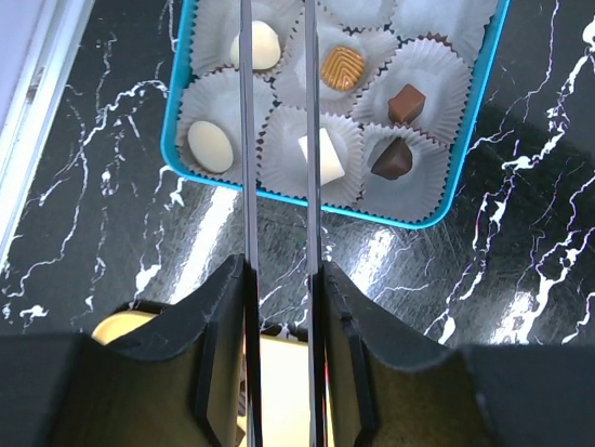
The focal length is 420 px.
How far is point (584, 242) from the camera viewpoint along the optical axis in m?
0.316

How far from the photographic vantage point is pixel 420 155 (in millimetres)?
287

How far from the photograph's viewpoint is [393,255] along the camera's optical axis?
1.063 ft

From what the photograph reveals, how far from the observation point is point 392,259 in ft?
1.065

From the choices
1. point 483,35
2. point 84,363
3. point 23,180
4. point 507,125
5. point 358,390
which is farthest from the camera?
point 23,180

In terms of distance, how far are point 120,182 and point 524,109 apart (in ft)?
0.995

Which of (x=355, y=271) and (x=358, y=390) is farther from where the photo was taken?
(x=355, y=271)

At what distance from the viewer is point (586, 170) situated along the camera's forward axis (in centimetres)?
30.6

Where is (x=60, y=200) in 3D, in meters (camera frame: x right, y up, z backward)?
(-0.187, 0.018, -0.326)

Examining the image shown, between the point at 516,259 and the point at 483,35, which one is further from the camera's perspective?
the point at 516,259

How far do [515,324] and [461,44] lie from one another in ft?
0.698

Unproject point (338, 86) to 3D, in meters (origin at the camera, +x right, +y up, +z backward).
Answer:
(0.027, 0.092, -0.280)

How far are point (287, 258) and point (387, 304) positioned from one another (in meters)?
0.087

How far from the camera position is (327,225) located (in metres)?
0.322

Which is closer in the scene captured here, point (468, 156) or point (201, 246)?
point (468, 156)

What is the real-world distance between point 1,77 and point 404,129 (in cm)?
29.0

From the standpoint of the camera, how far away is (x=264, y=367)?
13.50 inches

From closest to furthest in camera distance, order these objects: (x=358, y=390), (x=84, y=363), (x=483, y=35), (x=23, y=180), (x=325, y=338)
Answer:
1. (x=84, y=363)
2. (x=358, y=390)
3. (x=325, y=338)
4. (x=483, y=35)
5. (x=23, y=180)

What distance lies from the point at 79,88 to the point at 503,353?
348 millimetres

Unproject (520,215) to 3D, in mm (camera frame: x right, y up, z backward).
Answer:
(166, 6, -314)

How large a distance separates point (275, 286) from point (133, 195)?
13.1 centimetres

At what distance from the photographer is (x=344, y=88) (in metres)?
0.280

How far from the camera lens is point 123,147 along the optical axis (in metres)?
0.316
